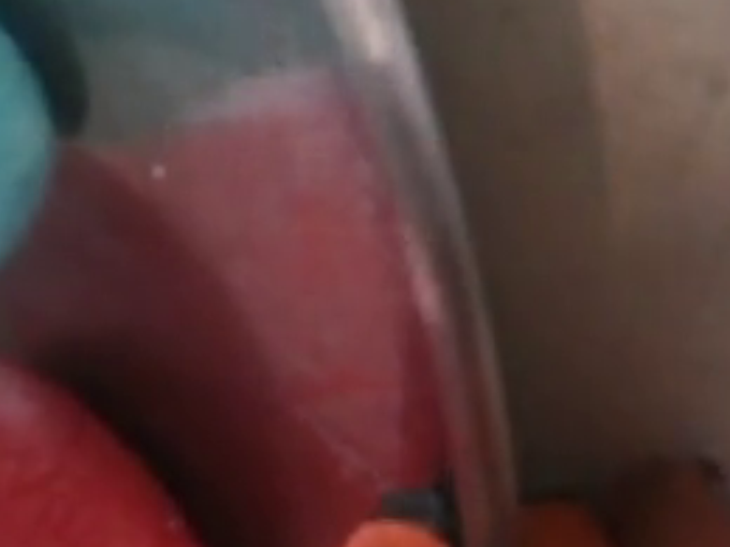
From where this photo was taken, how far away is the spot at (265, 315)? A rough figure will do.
13 cm
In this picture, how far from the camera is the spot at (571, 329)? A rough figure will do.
12 cm
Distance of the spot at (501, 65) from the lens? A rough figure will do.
11 cm
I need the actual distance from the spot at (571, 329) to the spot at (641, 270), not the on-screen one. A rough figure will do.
1 cm
